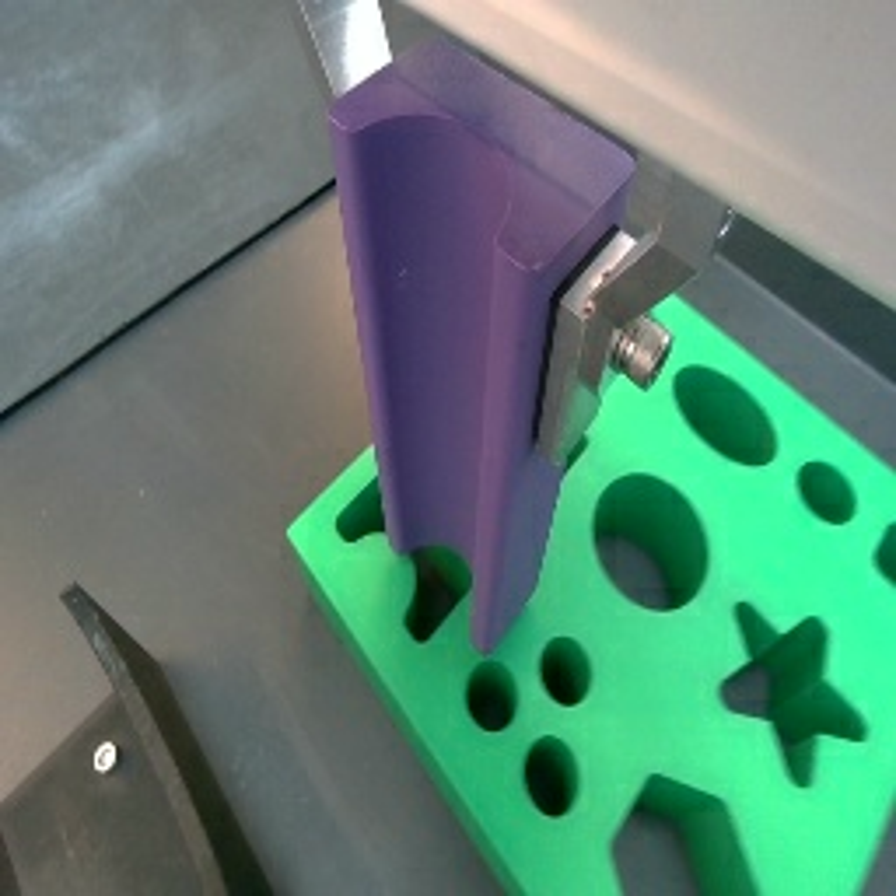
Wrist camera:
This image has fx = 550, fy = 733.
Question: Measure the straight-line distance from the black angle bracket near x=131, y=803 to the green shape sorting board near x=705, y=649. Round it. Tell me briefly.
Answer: My estimate is 25 cm.

